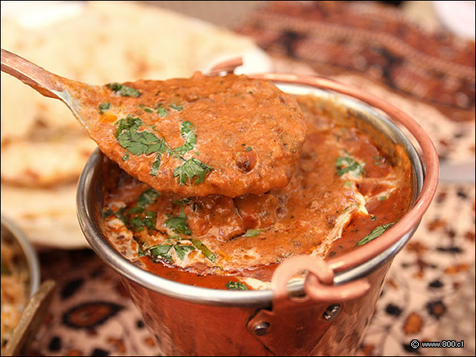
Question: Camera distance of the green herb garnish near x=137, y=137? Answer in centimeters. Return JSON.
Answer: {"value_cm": 25.0}

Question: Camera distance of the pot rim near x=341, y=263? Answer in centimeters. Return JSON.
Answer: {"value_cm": 21.4}

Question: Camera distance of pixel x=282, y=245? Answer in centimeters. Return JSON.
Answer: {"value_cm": 25.0}

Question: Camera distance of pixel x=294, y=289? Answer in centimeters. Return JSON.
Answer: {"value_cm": 21.7}

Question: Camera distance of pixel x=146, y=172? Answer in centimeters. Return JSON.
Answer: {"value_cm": 24.4}

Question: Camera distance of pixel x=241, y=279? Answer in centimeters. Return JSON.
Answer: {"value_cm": 24.0}

